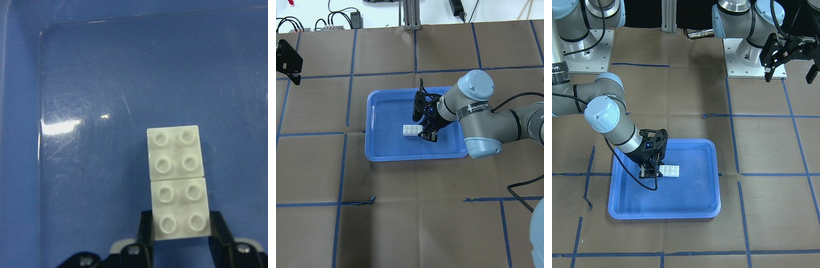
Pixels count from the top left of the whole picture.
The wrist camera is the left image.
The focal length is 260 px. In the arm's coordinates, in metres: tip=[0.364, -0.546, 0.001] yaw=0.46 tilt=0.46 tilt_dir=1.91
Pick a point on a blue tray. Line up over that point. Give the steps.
Blue tray: pixel (15, 139)
Going straight down, the gripper lands at: (181, 227)
Gap right in the picture ~ -0.102 m
Gap up in the picture ~ 0.052 m
Picture right, in the arm's axes = (cos(yaw), sin(yaw)) = (cos(0.46), sin(0.46)) = (0.896, 0.444)
Picture up, in the arm's axes = (-sin(yaw), cos(yaw)) = (-0.444, 0.896)
Move = gap right * picture right + gap up * picture up = -0.102 * (0.896, 0.444) + 0.052 * (-0.444, 0.896) = (-0.114, 0.001) m
Goal = tip + move = (0.364, -0.546) + (-0.114, 0.001) = (0.250, -0.545) m
Length of the move = sqrt((-0.114)**2 + 0.001**2) = 0.114 m
Already lined up (within 0.02 m)? 0.114 >= 0.02, so no
